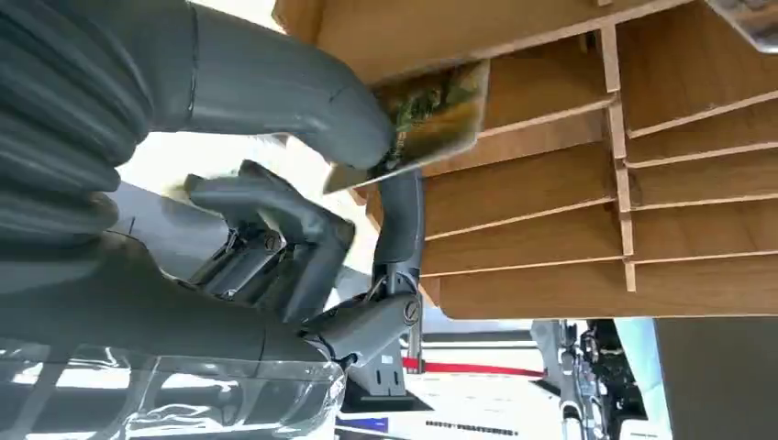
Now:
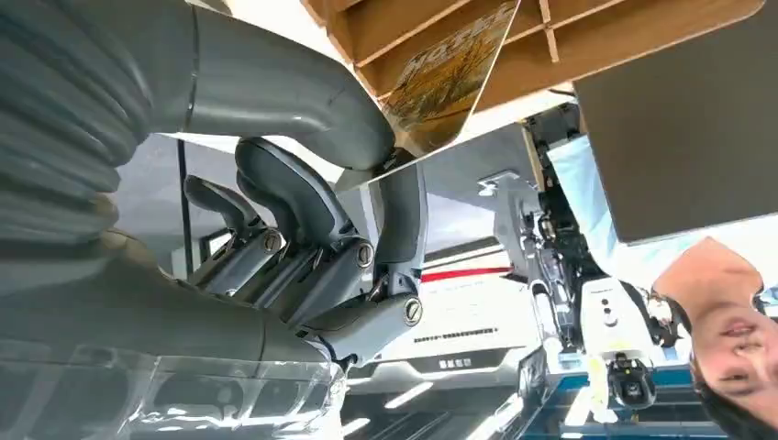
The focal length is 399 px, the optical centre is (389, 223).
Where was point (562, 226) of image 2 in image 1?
[608, 349]
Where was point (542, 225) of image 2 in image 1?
[585, 341]
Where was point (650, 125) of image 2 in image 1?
[746, 363]
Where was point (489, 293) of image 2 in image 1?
[516, 394]
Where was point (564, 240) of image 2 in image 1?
[608, 365]
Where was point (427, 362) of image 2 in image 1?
out of view
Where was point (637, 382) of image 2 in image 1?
out of view
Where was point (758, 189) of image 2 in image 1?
out of view
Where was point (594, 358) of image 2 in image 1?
out of view
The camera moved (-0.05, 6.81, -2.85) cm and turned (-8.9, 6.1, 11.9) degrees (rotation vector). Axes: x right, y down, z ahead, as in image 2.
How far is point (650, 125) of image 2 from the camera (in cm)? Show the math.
In image 1: (746, 363)
Lens distortion: small
With the camera's turn undone = (746, 363) rotated by (8.9, -6.1, -11.9) degrees = (681, 225)
Shift in y = 225 - 125 = 100 px
Pixels from centre = 225 - 223 = 2 px
Depth = (focal length * move down - pixels from centre * move ahead) / shift = (399 * 6.81 - 2 * (-2.85)) / 100 = (2717.19 - (-5.7)) / 100 = 2722.89 / 100 = 27.2 cm
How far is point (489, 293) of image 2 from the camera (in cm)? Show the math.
In image 1: (516, 394)
Lens distortion: small
With the camera's turn undone = (516, 394) rotated by (8.9, -6.1, -11.9) degrees = (490, 298)
Shift in y = 298 - 293 = 5 px, too small to triangulate
Depth by eye ~ 793.5 cm
